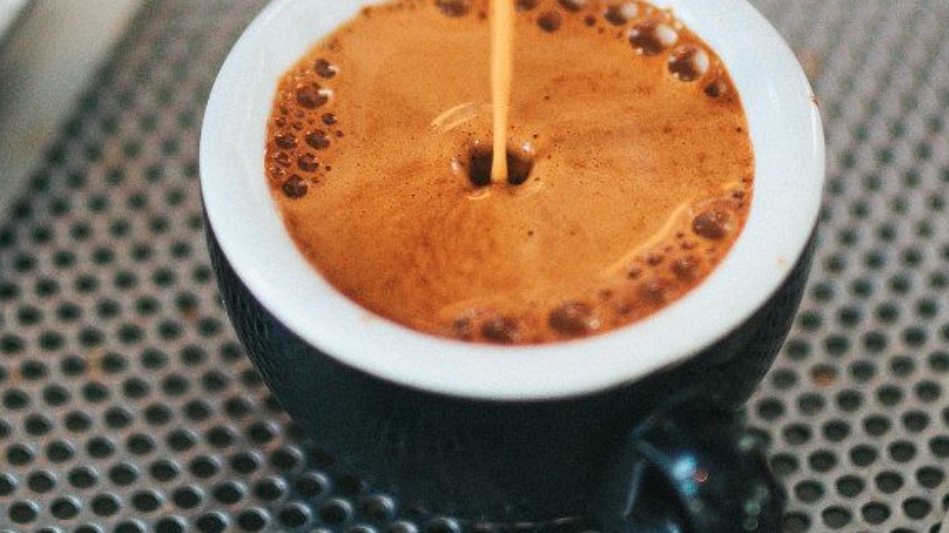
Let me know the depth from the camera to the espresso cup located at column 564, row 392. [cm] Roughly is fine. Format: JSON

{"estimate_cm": 29}

